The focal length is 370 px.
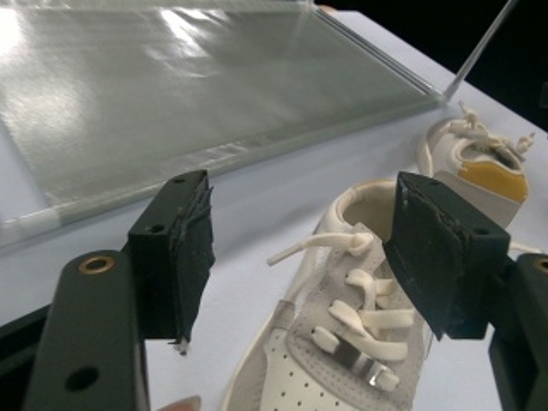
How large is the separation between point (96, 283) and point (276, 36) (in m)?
0.431

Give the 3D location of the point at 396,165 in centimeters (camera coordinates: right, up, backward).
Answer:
(10.9, 3.6, -32.9)

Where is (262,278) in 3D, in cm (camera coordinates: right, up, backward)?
(-0.6, -4.1, -20.8)

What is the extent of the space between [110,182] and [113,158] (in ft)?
0.070

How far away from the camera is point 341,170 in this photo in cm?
30.0

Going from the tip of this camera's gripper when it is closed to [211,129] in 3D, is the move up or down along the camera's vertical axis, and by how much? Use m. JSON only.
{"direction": "up", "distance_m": 0.053}

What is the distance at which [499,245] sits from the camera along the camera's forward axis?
71 millimetres

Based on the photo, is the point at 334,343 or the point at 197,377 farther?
the point at 197,377

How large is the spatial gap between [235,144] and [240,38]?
0.188 m

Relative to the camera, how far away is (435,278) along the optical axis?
8.2cm

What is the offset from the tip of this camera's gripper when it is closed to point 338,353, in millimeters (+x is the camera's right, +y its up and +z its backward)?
(13, -49, -3)

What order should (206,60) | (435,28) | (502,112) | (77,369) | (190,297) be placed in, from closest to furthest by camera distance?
1. (77,369)
2. (190,297)
3. (206,60)
4. (502,112)
5. (435,28)

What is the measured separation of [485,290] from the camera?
0.074m

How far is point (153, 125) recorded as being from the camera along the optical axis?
266 mm

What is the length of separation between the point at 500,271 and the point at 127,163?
0.215m

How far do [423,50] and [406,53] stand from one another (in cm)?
15.5

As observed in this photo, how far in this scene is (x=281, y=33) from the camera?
450 mm

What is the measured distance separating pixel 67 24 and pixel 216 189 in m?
0.221

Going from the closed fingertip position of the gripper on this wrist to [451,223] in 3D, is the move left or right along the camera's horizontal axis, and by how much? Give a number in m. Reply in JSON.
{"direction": "right", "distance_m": 0.031}

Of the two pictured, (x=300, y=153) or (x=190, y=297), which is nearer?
(x=190, y=297)

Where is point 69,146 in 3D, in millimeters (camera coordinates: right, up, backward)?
(-126, 36, -230)

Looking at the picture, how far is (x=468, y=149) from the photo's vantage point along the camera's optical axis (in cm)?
26.9

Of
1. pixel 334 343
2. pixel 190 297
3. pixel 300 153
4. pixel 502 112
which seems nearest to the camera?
pixel 190 297

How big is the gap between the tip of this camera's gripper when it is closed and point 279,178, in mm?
163

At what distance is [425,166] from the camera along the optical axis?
31.5 centimetres

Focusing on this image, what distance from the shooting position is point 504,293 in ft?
0.229

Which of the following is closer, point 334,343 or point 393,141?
point 334,343
